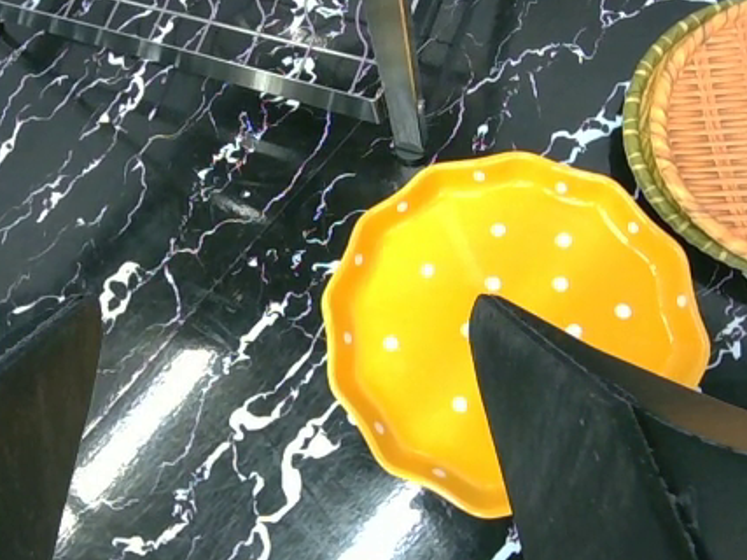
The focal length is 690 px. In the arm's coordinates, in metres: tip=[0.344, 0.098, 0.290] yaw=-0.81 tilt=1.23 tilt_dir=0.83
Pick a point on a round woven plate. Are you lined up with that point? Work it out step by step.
Round woven plate: at (746, 100)
Spot straight below the gripper: (388, 412)
Offset right in the image ~ 0.214 m
Offset up in the image ~ 0.164 m
Image right, in the arm's axes = (cos(yaw), sin(yaw)) = (cos(-0.81), sin(-0.81)) = (0.689, -0.724)
Image up, in the arm's axes = (-sin(yaw), cos(yaw)) = (0.724, 0.689)
Move = offset right * image right + offset up * image up = 0.214 * (0.689, -0.724) + 0.164 * (0.724, 0.689) = (0.266, -0.042) m
Goal = tip + move = (0.344, 0.098) + (0.266, -0.042) = (0.610, 0.056) m
Distance to move = sqrt(0.266**2 + (-0.042)**2) = 0.269 m
Lined up (within 0.02 m)? 0.269 >= 0.02, so no
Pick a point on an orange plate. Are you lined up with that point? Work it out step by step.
Orange plate: at (516, 224)
Spot straight below the gripper: (388, 412)
Offset right in the image ~ 0.080 m
Offset up in the image ~ 0.102 m
Image right, in the arm's axes = (cos(yaw), sin(yaw)) = (cos(-0.81), sin(-0.81)) = (0.689, -0.724)
Image up, in the arm's axes = (-sin(yaw), cos(yaw)) = (0.724, 0.689)
Move = offset right * image right + offset up * image up = 0.080 * (0.689, -0.724) + 0.102 * (0.724, 0.689) = (0.129, 0.012) m
Goal = tip + move = (0.344, 0.098) + (0.129, 0.012) = (0.473, 0.110) m
Distance to move = sqrt(0.129**2 + 0.012**2) = 0.130 m
Lined up (within 0.02 m)? 0.130 >= 0.02, so no
